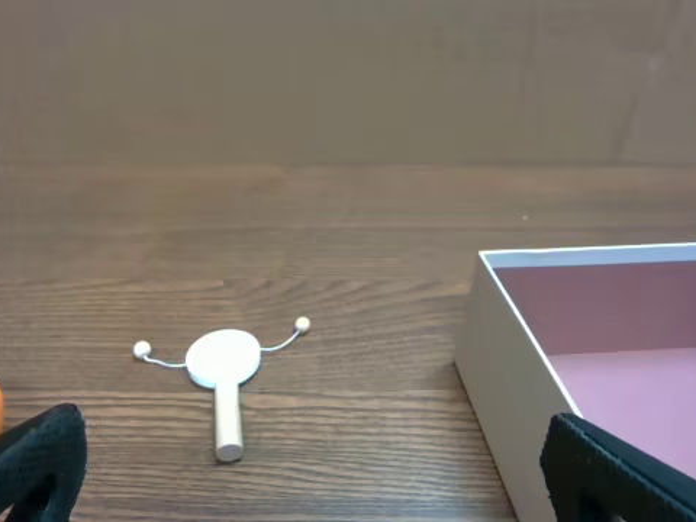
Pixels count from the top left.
- Work out how far point (312, 315) is from the camera's viewpoint.
- 36.6 cm
- What's the camera's distance to point (196, 282)?
- 39.5 cm
- In three-dimensional space, how far apart are point (239, 380) and point (477, 63)?
- 45.0 cm
